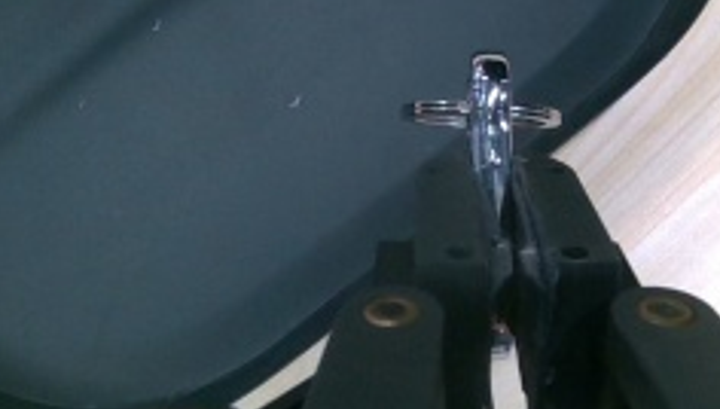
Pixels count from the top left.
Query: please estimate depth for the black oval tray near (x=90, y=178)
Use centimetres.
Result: 21.2 centimetres
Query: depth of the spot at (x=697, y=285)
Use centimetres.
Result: 22.1 centimetres
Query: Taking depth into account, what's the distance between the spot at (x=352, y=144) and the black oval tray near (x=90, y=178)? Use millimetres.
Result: 81 millimetres
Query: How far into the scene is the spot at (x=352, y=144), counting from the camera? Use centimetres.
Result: 21.3 centimetres
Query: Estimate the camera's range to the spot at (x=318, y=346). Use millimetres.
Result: 218 millimetres
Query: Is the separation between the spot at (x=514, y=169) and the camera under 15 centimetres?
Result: Yes
